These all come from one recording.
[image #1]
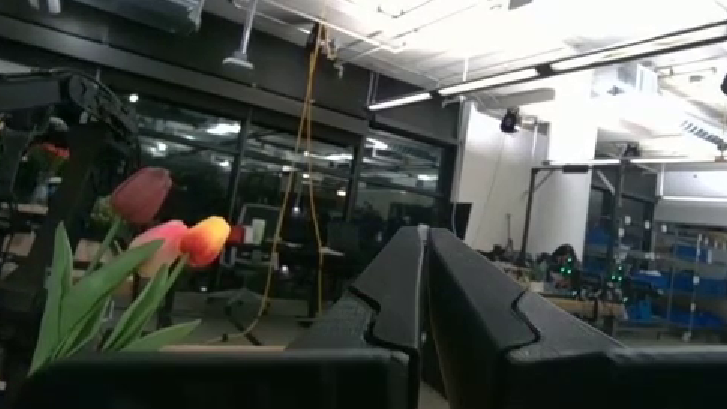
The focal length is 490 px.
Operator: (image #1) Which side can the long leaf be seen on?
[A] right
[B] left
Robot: [B]
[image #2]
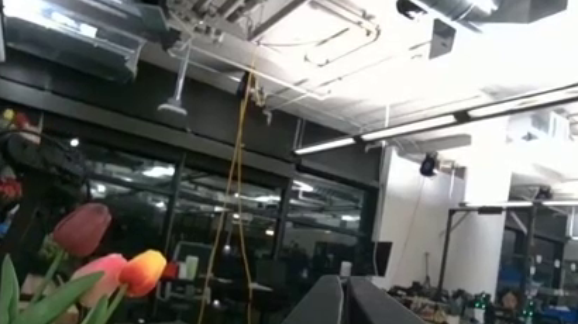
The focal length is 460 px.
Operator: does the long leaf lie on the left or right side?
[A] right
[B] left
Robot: [B]
